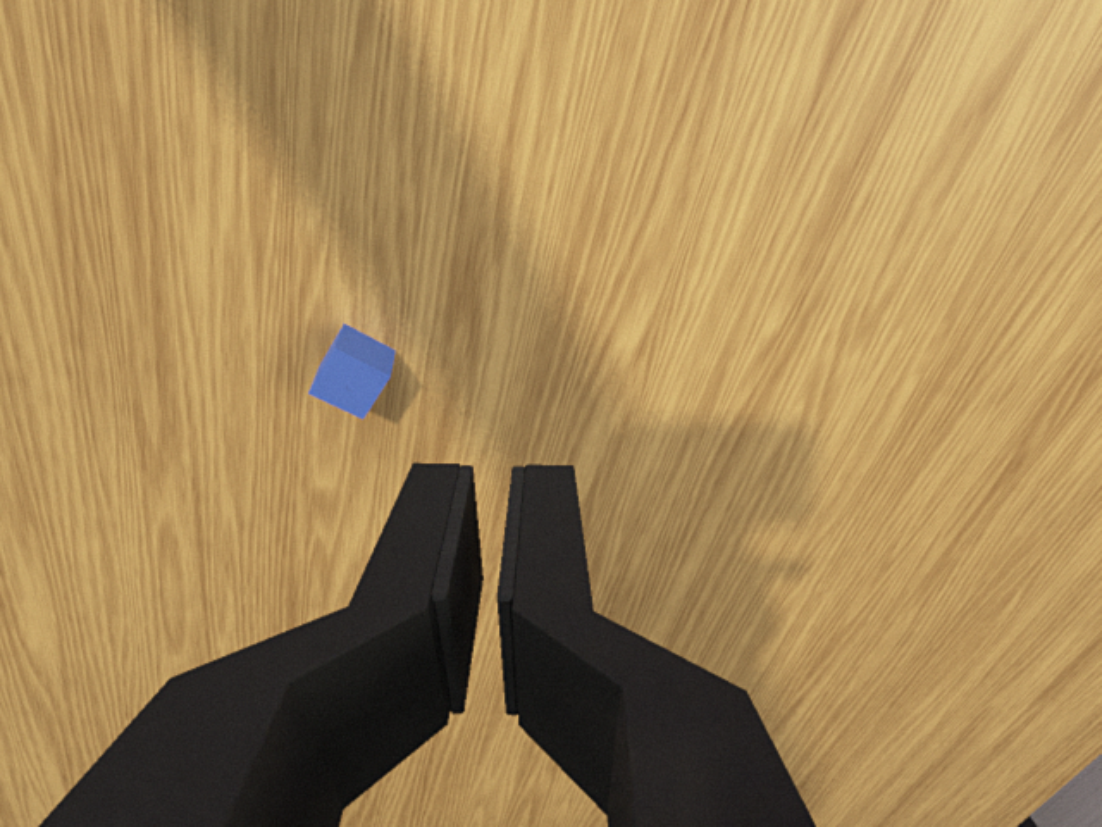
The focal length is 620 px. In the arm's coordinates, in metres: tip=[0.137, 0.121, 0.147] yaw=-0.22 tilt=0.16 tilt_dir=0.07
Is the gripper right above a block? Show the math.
Block: at (353, 373)
Spot straight below the gripper: (475, 252)
Offset right in the picture ≈ -0.043 m
Offset up in the picture ≈ -0.032 m
Picture right, in the arm's axes = (cos(yaw), sin(yaw)) = (cos(-0.22), sin(-0.22)) = (0.976, -0.218)
Picture up, in the arm's axes = (-sin(yaw), cos(yaw)) = (0.218, 0.976)
Move = offset right × picture right + offset up × picture up = -0.043 × (0.976, -0.218) + (-0.032) × (0.218, 0.976) = (-0.049, -0.022) m
Target = tip + move = (0.137, 0.121) + (-0.049, -0.022) = (0.088, 0.099) m
Length of the move = √((-0.049)² + (-0.022)²) = 0.054 m
Lined up (within 0.02 m)? 0.054 ≥ 0.02, so no
